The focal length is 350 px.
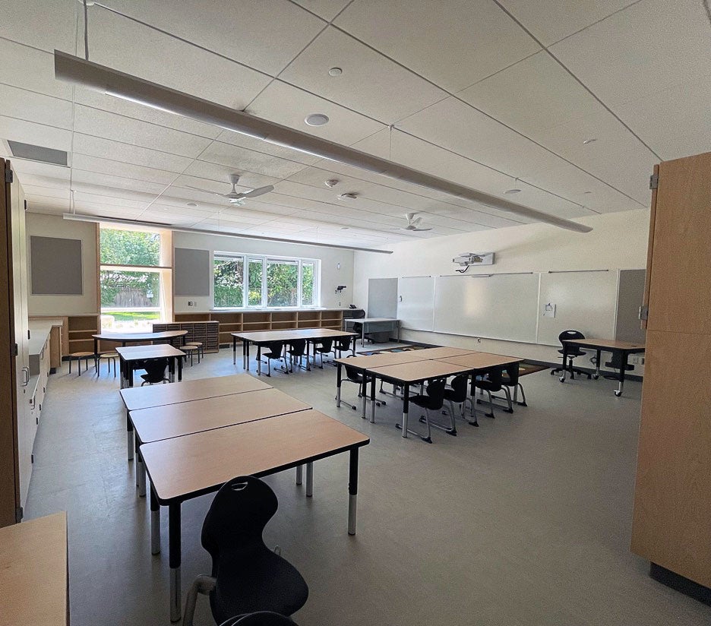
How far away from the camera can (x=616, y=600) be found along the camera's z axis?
1904 millimetres

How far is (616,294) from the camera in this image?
270 inches

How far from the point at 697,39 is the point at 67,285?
10153 millimetres

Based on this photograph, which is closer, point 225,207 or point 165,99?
point 165,99

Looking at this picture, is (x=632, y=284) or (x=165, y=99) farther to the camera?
(x=632, y=284)

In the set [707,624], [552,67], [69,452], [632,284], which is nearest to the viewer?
[707,624]

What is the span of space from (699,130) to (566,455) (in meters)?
3.34

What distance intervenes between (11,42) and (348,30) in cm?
218

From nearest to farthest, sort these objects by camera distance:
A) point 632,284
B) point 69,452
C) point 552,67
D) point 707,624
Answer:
point 707,624, point 552,67, point 69,452, point 632,284

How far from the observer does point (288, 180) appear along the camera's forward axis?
5121 millimetres

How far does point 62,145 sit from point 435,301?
28.1 feet

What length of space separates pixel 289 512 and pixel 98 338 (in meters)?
5.72

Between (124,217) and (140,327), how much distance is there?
2.78m

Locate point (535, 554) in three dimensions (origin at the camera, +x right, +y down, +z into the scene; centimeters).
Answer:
(114, 153, 224)

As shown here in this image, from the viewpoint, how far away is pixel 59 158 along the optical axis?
4340 millimetres

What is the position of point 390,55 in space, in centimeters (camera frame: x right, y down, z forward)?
(23, -173, 236)

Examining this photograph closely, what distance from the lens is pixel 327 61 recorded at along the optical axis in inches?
95.9

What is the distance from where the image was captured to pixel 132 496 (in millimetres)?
2756

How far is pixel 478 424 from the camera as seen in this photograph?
4.46m

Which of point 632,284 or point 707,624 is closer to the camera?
point 707,624

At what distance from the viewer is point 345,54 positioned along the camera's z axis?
236 centimetres

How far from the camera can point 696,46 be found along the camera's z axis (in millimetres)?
2229

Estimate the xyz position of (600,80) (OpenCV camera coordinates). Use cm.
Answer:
(179, -170, 258)
